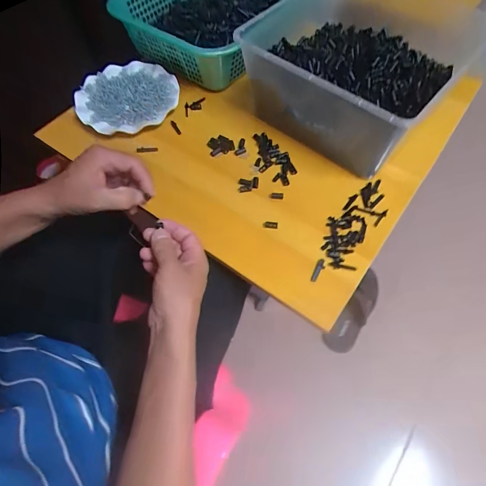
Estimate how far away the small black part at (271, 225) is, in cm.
51.0
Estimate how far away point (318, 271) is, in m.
0.470
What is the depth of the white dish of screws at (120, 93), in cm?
62.6
